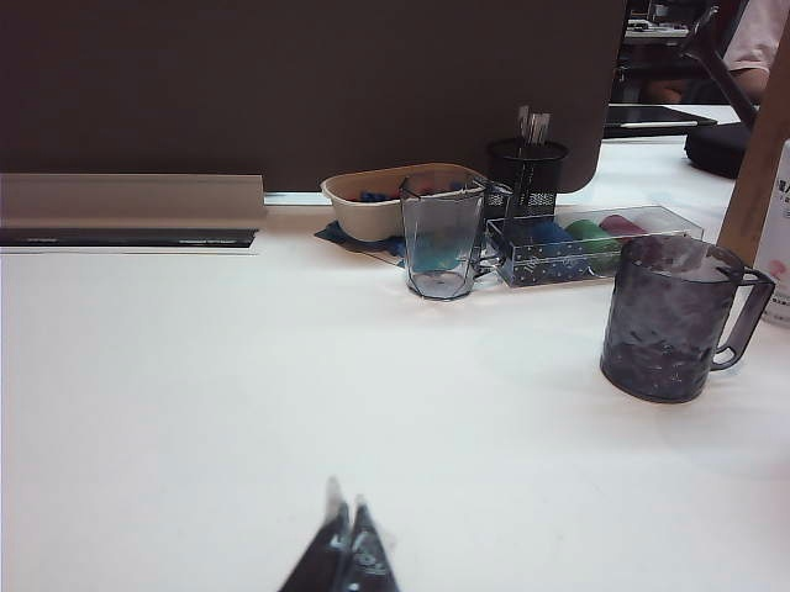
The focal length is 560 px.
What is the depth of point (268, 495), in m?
0.322
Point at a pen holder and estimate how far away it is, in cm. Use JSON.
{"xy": [528, 167], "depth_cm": 61.7}
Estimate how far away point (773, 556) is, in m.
0.289
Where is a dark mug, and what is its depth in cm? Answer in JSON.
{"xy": [673, 320], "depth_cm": 36.8}
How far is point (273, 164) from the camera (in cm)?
70.4
